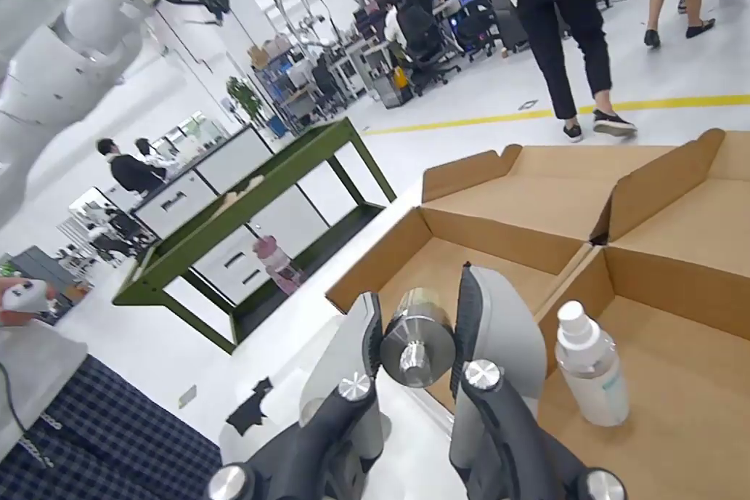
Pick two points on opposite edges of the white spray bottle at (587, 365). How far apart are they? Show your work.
Real span ≈ 3.8 cm
Opposite edges: (563, 375), (617, 354)
Apparent span = √((617 − 563)² + (375 − 354)²) = 58 px
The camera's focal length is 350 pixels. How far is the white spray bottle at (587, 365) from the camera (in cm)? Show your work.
Depth = focal length × real span / apparent span = 350 × 3.8 / 58 = 22.9 cm
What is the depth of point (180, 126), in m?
4.808
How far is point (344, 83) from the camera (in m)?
5.150
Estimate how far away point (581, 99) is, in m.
1.928
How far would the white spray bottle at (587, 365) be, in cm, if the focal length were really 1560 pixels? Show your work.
Depth = focal length × real span / apparent span = 1560 × 3.8 / 58 = 102.2 cm
